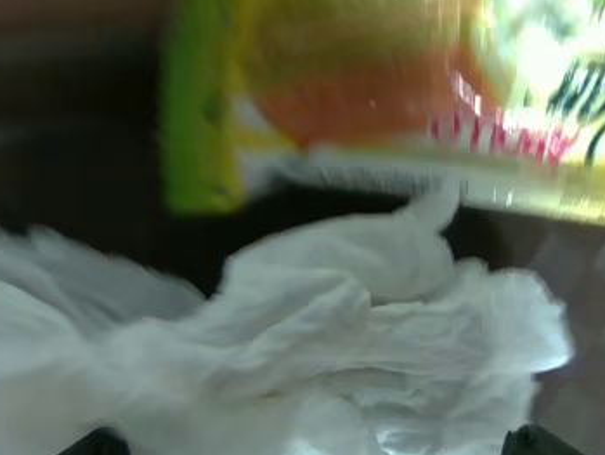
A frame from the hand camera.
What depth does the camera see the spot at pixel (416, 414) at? 10.2 cm
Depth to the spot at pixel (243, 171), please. 10.1 cm
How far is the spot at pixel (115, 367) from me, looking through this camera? 9.5 cm
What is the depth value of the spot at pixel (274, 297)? 9.4 cm
